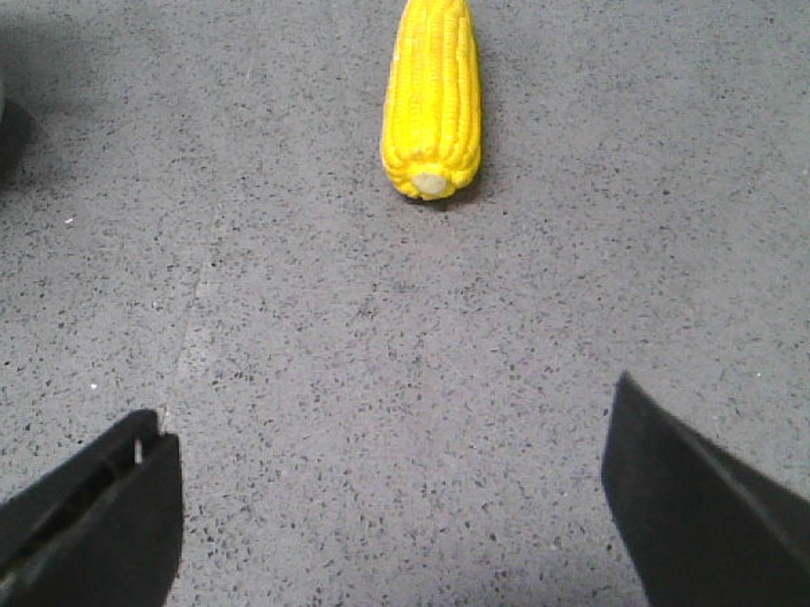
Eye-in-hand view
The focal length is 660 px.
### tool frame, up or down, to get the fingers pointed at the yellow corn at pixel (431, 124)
up

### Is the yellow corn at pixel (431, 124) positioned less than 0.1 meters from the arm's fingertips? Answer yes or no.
no

